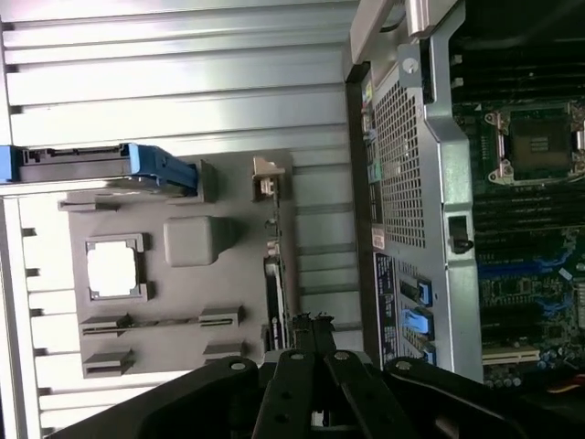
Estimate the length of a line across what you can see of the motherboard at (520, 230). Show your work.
Physical span ~ 26.9 cm
Edges: (519, 101), (522, 384)
Span in the image = sqrt((522 - 519)**2 + (384 - 101)**2) = 283 px
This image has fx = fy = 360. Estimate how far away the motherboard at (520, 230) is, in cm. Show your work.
Depth = focal length * physical span / span in the image = 360 * 26.9 / 283 = 34.2 cm
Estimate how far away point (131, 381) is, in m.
0.357
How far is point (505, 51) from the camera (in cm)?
33.6
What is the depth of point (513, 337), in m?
0.342
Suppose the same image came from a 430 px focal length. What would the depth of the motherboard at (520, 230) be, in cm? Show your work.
Depth = focal length * physical span / span in the image = 430 * 26.9 / 283 = 40.9 cm
